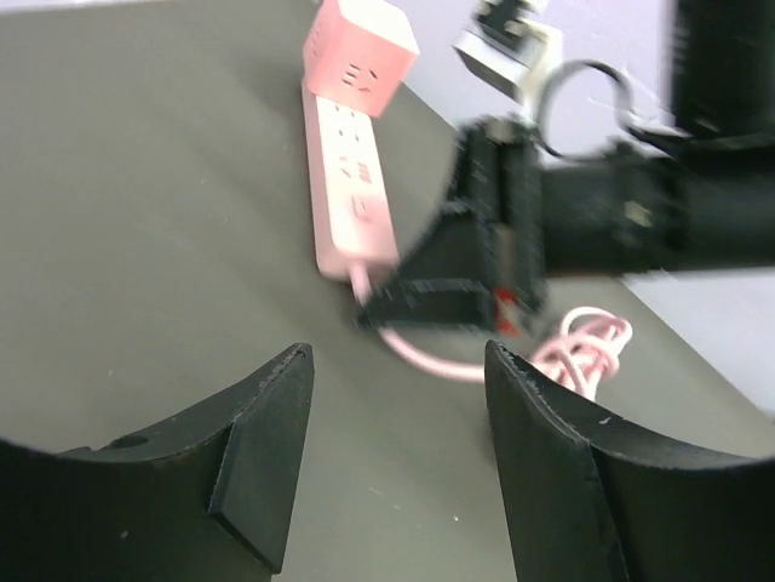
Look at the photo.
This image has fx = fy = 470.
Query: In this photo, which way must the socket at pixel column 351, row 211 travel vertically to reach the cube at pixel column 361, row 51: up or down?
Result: Up.
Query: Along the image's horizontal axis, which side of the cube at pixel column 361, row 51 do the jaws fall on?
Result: Right.
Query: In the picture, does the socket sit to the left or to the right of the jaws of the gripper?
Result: Left.
